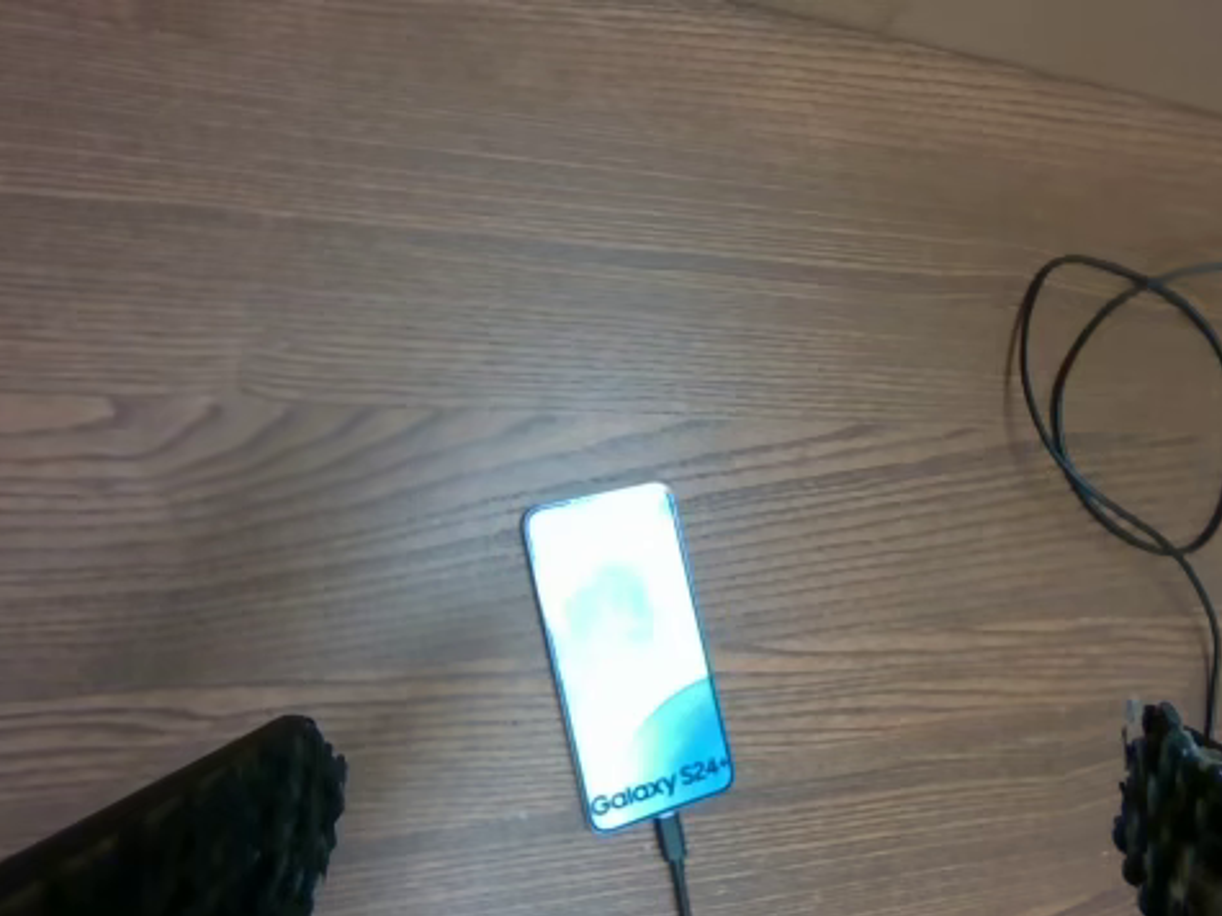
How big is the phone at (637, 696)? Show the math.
True size ≈ 15.6 cm
Endpoints: (594, 496), (663, 810)
Size in the image = sqrt((663 - 594)^2 + (810 - 496)^2) = 321 px
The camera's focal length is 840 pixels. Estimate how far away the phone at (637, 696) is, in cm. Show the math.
Depth = focal length * true size / size in the image = 840 * 15.6 / 321 = 40.8 cm
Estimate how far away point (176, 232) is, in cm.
37.1
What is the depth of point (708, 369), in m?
0.458
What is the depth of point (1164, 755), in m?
0.090
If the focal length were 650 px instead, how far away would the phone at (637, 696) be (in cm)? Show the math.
Depth = focal length * true size / size in the image = 650 * 15.6 / 321 = 31.6 cm
